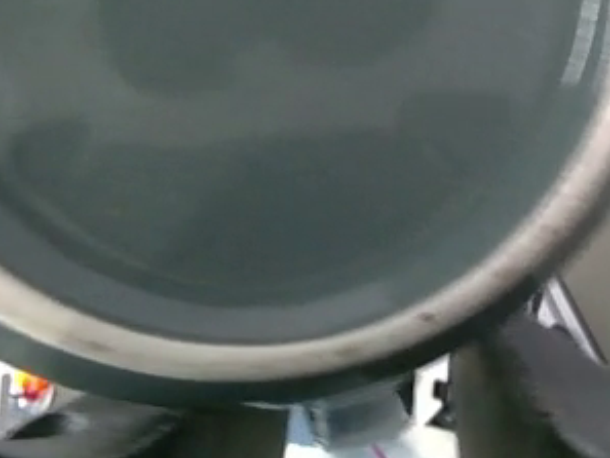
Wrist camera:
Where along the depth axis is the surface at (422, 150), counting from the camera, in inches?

about 3.0 in

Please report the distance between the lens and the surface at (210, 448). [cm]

about 7.8 cm

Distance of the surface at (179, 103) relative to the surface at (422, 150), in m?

about 0.023 m

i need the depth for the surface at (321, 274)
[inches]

about 3.1 in

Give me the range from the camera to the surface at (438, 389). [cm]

about 56.2 cm

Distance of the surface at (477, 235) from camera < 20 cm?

yes

